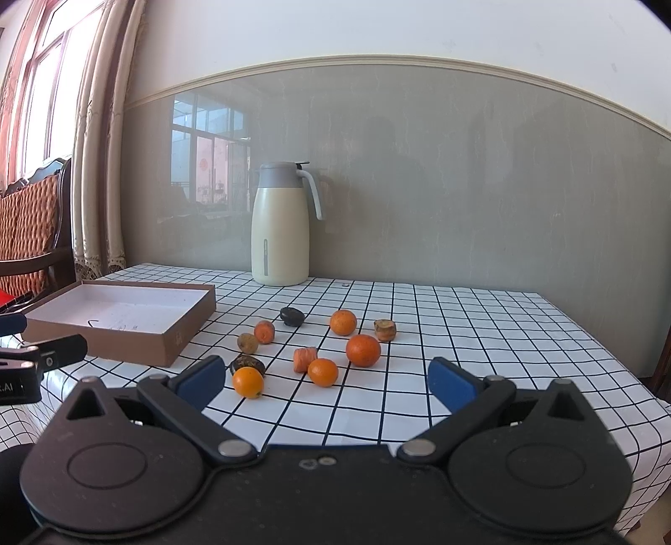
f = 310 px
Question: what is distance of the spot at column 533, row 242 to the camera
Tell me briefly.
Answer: 0.644 m, roughly.

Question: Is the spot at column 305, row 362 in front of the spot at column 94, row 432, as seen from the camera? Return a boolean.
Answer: False

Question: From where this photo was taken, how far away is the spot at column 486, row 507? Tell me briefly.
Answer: The spot at column 486, row 507 sits about 0.037 m away.

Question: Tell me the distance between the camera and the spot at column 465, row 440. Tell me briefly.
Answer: It's roughly 0.060 m from the lens.

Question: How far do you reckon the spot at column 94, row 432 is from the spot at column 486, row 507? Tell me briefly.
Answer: Looks like 0.080 m.

